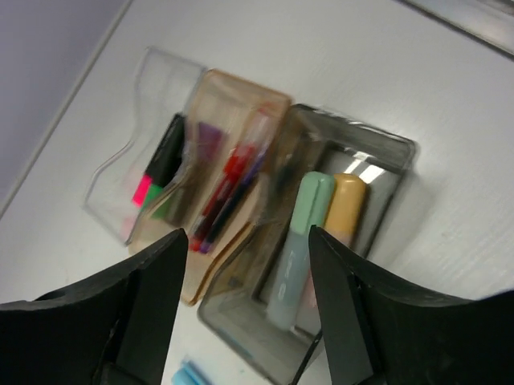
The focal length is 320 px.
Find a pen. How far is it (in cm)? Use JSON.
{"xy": [258, 132], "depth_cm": 26.5}
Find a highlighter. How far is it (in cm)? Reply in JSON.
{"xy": [316, 186], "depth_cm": 23.6}
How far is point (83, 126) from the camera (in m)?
0.43
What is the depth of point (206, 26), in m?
0.34
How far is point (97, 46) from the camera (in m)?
0.44
